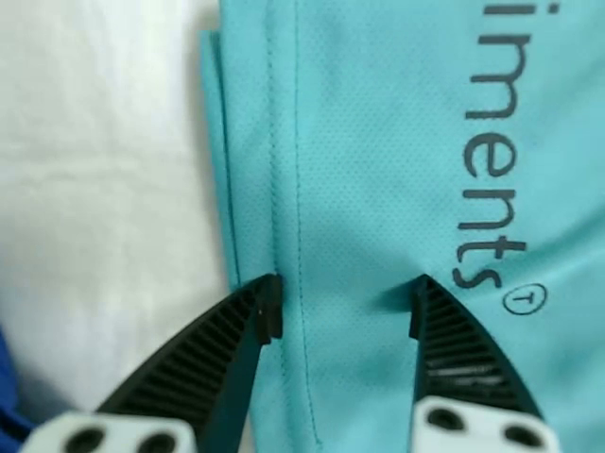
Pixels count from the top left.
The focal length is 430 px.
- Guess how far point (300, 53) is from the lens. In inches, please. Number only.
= 4.4
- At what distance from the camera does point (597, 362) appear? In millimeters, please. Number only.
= 140
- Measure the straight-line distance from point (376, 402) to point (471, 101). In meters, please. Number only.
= 0.101
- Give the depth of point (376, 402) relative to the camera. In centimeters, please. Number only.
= 14.6
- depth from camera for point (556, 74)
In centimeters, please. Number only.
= 11.4
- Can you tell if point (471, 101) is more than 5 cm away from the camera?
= yes
